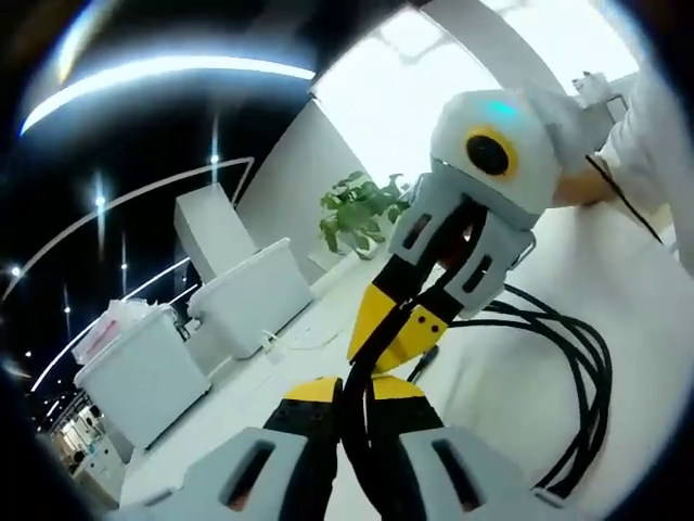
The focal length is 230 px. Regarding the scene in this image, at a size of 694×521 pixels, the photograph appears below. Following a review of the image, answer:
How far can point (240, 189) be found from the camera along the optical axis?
12.066ft

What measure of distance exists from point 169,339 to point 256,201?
379.3cm

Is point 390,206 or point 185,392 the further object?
point 390,206

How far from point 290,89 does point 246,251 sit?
2192 millimetres

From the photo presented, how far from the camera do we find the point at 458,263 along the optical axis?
12.3cm

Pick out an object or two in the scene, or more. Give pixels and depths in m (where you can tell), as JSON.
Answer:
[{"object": "plant", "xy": [352, 212], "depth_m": 0.815}, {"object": "black cable", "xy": [580, 380]}]

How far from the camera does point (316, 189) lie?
9.848 feet

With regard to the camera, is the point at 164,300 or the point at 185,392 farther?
the point at 164,300

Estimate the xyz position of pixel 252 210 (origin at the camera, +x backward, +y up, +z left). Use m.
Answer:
(-3.914, 1.023, 1.936)

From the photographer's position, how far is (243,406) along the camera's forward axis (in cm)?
30.5

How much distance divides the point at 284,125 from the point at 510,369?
11.875 ft

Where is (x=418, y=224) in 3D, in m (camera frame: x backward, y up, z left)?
(-0.136, 0.025, -0.039)

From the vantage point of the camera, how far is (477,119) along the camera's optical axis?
0.07 meters

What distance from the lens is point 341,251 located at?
37.25 inches

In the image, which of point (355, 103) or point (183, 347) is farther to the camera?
point (355, 103)

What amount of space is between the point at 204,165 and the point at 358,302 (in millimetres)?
3266

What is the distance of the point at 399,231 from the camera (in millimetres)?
138

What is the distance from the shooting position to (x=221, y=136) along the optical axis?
2.23 m
